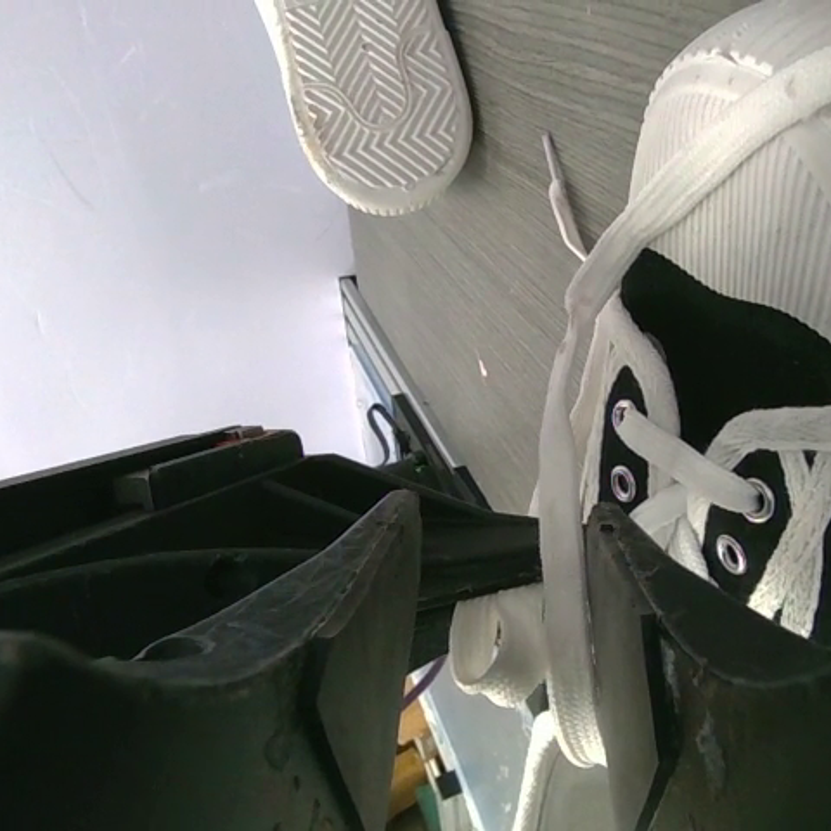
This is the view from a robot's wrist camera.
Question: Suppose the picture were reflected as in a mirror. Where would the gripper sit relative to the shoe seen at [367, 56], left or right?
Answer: left

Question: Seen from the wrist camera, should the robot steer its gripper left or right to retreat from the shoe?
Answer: right

